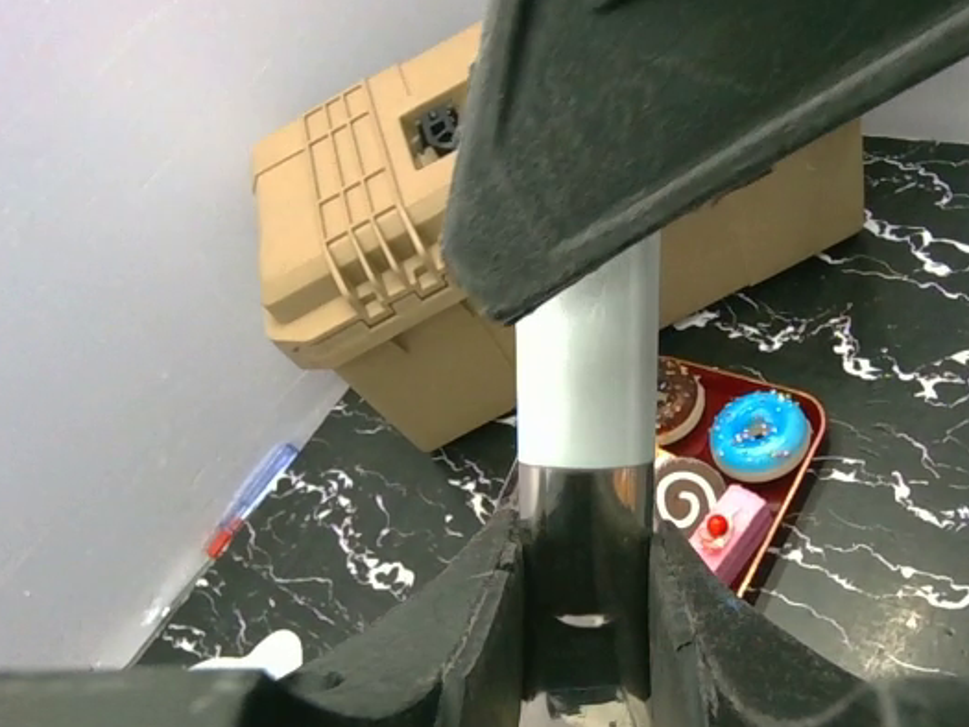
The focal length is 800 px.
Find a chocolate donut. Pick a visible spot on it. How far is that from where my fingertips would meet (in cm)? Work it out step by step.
Where the fingertips would meet: at (587, 531), depth ~ 14.9 cm
Chocolate donut: at (681, 399), depth ~ 58.4 cm
Ahead = object depth - fingertip depth = 58.4 - 14.9 = 43.5 cm
Right of the fingertips ~ 6.2 cm
Down from the fingertips ~ -4.4 cm
Distance = sqrt(ahead**2 + right**2 + down**2) = sqrt(43.5**2 + 6.2**2 + (-4.4)**2) = 44.2 cm
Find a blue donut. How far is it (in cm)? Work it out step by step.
Pixel: (759, 438)
Edges: (725, 469), (793, 401)
Apparent size = sqrt((793 - 725)**2 + (469 - 401)**2) = 96 px
Actual size ~ 6.6 cm
Distance from the camera = focal length * actual size / apparent size = 800 * 6.6 / 96 = 55.0 cm
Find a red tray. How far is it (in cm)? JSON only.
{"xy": [726, 382], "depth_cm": 59.9}
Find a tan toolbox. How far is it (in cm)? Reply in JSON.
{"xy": [371, 318], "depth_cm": 51.7}
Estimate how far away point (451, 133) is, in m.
0.532
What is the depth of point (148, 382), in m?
0.647
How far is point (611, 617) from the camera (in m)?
0.127
